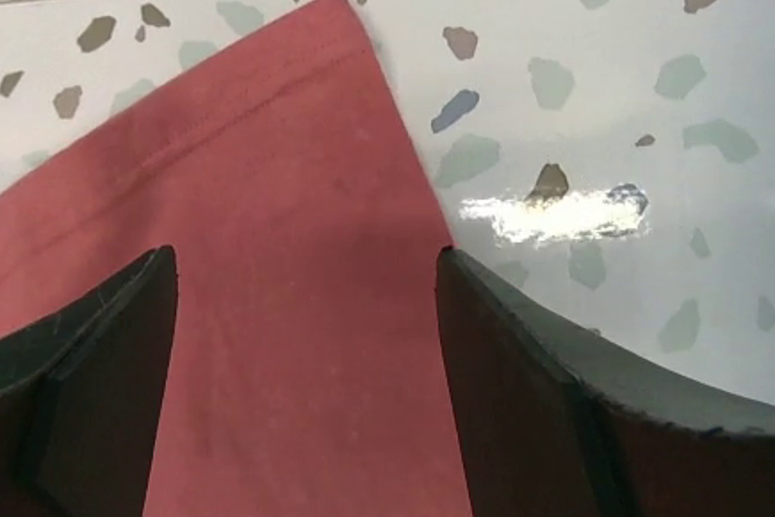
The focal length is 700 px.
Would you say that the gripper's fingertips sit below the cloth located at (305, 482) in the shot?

no

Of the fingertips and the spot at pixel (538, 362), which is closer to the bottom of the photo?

the spot at pixel (538, 362)

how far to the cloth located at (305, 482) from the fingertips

approx. 8.9 centimeters

